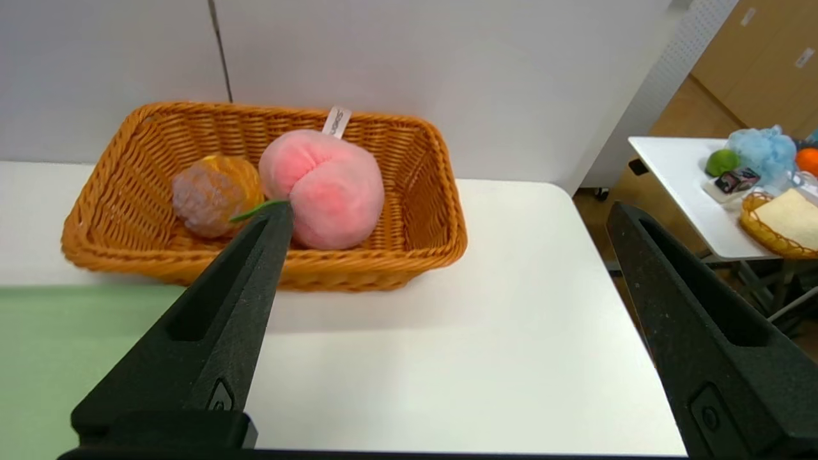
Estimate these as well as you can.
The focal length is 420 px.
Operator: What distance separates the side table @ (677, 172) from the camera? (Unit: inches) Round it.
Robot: 43 inches.
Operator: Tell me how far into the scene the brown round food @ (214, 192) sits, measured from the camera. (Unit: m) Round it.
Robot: 0.34 meters.
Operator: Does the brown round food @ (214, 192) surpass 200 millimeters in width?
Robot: No.
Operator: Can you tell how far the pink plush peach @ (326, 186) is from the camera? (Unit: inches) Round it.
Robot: 14 inches.
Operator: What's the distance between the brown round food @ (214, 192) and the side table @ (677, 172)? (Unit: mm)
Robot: 1145 millimeters.
